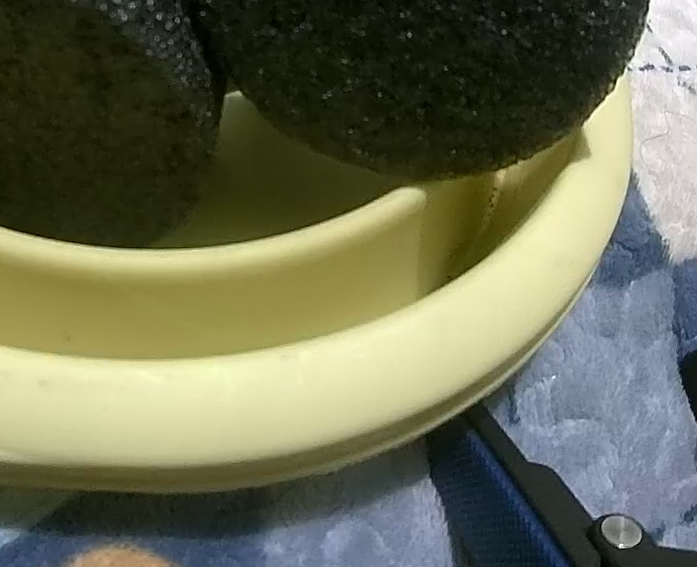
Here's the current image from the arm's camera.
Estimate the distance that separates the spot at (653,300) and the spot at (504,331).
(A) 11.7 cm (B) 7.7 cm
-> B
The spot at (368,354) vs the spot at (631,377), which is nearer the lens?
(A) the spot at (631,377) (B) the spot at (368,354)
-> B
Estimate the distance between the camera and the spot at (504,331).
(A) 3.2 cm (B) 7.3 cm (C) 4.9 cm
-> B
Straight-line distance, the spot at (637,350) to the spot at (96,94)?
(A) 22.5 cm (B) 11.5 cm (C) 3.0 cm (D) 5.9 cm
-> B
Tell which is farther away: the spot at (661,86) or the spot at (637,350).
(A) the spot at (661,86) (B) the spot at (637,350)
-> A
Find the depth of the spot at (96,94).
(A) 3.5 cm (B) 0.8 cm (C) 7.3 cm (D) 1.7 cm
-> C
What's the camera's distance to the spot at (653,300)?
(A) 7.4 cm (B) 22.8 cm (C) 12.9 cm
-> C
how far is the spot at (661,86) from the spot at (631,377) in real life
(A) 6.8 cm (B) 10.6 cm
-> B
